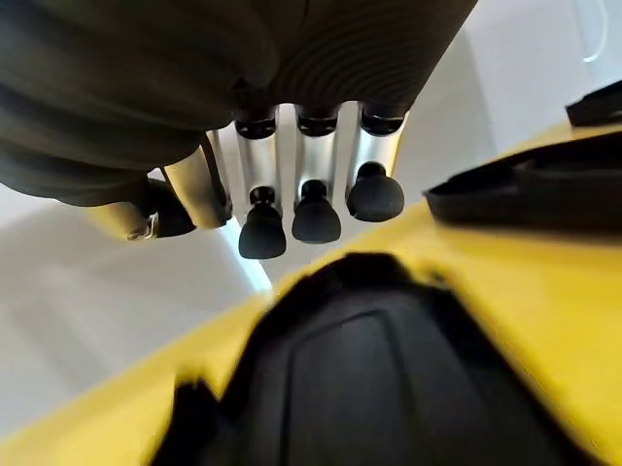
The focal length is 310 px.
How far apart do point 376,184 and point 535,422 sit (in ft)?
0.31

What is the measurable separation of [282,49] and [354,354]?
0.12 meters

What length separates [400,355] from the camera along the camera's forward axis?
0.13 meters

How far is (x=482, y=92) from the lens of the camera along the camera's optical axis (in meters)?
0.78

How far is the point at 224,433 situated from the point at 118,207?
0.340 feet

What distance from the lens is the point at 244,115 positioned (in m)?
0.11

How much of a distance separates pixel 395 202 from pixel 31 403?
786mm

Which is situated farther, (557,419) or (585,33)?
(585,33)

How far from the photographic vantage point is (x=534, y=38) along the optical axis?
31.48 inches

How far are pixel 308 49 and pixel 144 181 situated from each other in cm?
9.5

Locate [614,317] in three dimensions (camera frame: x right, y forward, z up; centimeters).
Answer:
(15.5, 14.8, -3.4)

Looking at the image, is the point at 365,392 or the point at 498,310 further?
the point at 498,310

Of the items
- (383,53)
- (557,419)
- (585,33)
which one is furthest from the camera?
(585,33)

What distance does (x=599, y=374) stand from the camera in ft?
0.42

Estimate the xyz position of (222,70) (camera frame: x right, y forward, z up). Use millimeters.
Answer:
(-15, 61, 35)

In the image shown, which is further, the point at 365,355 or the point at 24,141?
the point at 365,355

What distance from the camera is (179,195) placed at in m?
0.14

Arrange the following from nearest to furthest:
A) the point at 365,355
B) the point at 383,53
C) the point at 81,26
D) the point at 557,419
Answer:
the point at 81,26, the point at 383,53, the point at 557,419, the point at 365,355

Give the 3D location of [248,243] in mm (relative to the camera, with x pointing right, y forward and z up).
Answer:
(-20, 127, 2)

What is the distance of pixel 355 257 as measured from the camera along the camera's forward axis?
0.684 ft

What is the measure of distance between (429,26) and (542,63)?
3.559ft

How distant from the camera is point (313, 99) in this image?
81mm

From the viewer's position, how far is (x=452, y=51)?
73.1 cm
